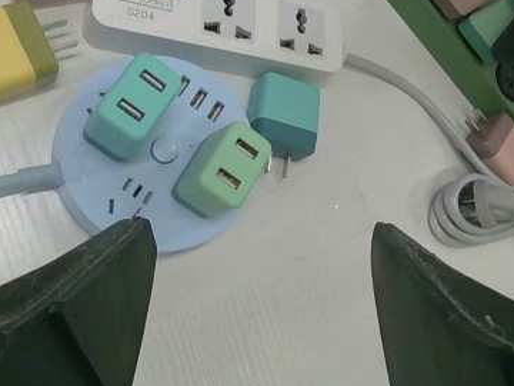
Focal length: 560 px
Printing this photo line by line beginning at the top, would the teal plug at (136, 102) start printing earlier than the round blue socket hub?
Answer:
Yes
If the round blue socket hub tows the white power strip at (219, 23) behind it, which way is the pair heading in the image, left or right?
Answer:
Left
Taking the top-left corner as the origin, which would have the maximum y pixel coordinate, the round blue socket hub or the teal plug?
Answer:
The round blue socket hub
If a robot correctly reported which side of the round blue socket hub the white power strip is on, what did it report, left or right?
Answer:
Right
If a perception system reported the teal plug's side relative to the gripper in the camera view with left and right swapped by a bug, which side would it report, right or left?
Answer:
Right
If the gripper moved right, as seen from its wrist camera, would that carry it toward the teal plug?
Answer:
No
